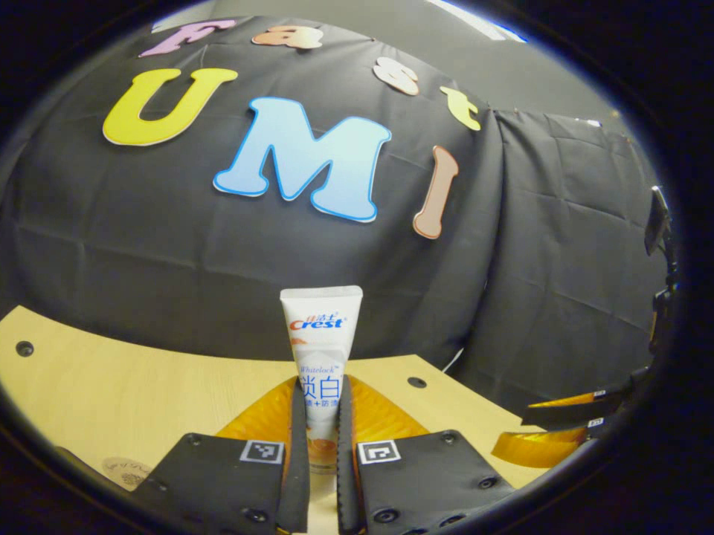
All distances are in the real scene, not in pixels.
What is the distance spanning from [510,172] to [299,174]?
0.94 m

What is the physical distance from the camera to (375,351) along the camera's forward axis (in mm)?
735

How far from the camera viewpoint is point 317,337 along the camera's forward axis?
9.7 centimetres

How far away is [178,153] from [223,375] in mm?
579

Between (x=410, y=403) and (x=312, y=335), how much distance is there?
0.49 m

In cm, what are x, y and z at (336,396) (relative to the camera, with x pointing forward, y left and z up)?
(10.4, 0.8, -7.4)

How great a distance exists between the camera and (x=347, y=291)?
3.96 inches

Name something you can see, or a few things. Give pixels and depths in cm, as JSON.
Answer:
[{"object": "toothpaste tube", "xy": [320, 350], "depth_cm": 9.8}, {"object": "bench", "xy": [145, 386], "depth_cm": 22.8}]

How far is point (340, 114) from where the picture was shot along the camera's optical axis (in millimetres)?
542

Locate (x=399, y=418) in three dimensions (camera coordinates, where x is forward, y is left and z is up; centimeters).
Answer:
(8.5, -2.2, -7.6)

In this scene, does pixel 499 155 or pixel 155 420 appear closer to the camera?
pixel 155 420

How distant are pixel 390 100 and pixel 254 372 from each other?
3.172 ft

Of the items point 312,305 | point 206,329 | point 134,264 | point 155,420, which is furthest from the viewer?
point 206,329

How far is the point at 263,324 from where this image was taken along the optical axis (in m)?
0.55

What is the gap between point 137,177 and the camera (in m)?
0.33

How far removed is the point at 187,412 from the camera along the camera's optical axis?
9.06 inches

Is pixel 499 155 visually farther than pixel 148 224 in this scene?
Yes

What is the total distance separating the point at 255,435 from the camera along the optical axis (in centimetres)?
6.4
